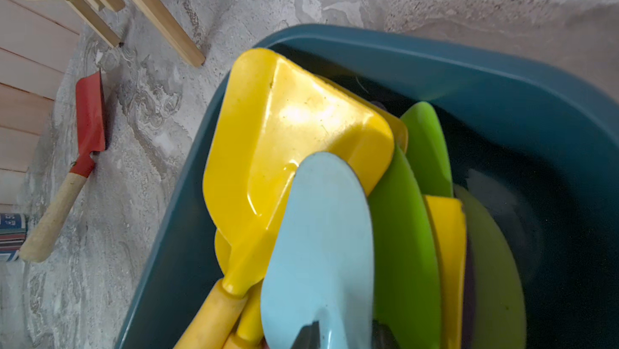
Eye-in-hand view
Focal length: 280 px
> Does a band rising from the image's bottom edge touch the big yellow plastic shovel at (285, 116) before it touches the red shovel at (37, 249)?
no
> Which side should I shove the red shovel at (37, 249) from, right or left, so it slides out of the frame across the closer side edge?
right
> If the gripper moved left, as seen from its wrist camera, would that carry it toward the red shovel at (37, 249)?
yes
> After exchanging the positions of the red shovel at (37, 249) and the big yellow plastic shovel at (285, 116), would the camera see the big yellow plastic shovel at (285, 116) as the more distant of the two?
yes
